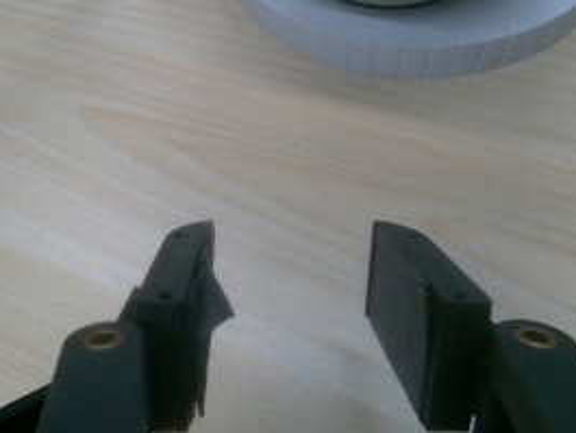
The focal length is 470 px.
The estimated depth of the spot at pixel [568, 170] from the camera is 171 mm.
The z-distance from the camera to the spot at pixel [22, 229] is 163 mm.
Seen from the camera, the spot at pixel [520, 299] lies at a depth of 147 mm.
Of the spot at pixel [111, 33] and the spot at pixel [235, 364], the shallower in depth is the spot at pixel [235, 364].
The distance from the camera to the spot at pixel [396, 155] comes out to 176 mm.
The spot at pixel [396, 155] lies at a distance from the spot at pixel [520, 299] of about 63 mm.
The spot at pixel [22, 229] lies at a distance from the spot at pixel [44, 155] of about 34 mm.
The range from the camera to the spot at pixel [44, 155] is 181 mm.
